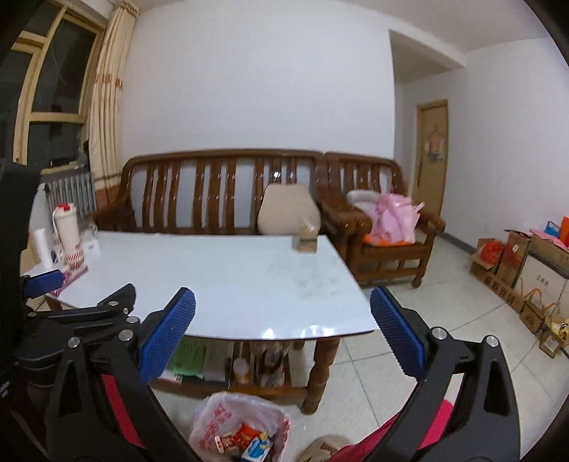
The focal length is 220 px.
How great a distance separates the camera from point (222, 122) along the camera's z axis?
4.910 ft

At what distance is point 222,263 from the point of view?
1.907 ft

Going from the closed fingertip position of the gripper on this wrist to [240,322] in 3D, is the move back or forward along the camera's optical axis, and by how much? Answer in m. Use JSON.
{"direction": "forward", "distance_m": 0.238}

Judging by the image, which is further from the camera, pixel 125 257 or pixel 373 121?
pixel 373 121

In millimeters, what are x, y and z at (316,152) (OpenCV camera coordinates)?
(243, -573, 1584)

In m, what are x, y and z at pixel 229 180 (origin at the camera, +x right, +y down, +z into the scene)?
(-0.405, -0.356, 1.561)

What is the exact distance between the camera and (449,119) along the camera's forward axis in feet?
6.521

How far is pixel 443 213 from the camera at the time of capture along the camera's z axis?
2.371 meters

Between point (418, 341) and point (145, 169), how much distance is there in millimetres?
1952

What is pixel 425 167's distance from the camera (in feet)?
9.064

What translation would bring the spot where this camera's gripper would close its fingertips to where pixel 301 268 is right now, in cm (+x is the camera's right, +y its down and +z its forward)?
(4.4, 6.9, 44.4)

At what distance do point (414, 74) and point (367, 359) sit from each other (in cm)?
368.2

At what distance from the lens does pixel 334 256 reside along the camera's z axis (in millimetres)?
648

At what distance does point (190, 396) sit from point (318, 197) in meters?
1.376

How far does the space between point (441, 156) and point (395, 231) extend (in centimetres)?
215.5

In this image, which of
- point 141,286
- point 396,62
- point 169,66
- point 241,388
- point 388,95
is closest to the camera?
point 141,286

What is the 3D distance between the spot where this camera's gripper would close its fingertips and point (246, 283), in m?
0.386

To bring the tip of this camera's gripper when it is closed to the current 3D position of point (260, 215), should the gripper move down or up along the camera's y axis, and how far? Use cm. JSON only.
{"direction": "up", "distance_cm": 11.9}

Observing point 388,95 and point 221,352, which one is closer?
point 221,352

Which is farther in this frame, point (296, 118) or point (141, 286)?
point (296, 118)

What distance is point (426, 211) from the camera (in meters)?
1.274

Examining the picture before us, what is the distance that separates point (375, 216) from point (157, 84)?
197.5cm

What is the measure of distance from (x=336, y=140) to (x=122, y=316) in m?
1.778

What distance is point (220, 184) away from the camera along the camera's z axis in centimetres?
158.2

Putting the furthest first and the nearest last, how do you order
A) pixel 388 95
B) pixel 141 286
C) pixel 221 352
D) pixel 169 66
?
pixel 388 95 → pixel 169 66 → pixel 221 352 → pixel 141 286

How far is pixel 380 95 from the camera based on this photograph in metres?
1.513

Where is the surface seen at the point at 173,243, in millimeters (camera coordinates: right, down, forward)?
(-391, 53, 696)
